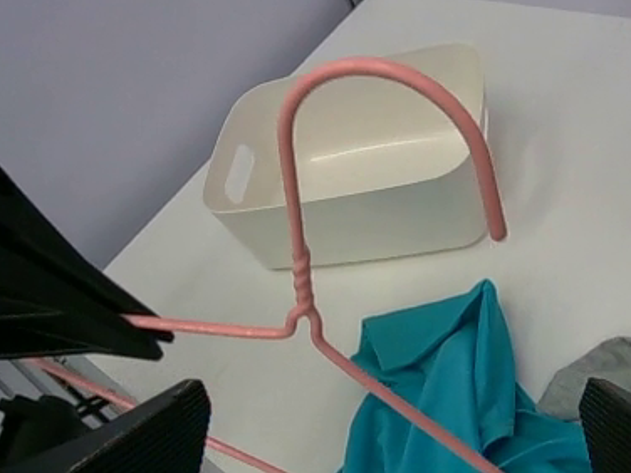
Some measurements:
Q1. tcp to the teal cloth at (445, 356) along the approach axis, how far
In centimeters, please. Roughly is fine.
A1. 25

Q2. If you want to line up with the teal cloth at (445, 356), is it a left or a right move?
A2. right

